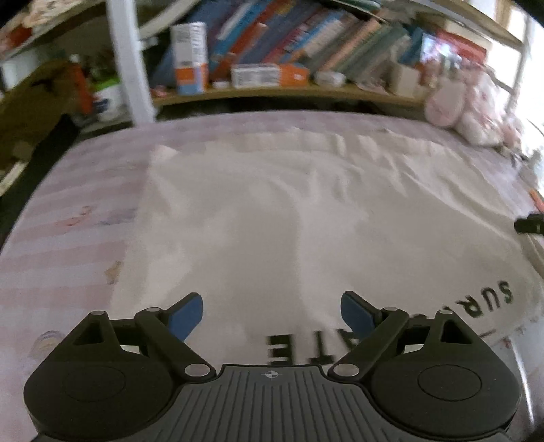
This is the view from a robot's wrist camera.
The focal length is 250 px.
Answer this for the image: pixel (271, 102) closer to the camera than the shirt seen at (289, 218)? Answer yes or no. No
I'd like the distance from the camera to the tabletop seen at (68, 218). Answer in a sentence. The range from the camera to the tabletop seen at (68, 218) is 25.9 centimetres.
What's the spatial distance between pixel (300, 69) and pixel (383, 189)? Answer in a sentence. The actual distance between pixel (300, 69) and pixel (383, 189) is close to 30.2 centimetres.
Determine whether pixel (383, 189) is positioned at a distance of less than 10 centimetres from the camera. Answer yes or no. No
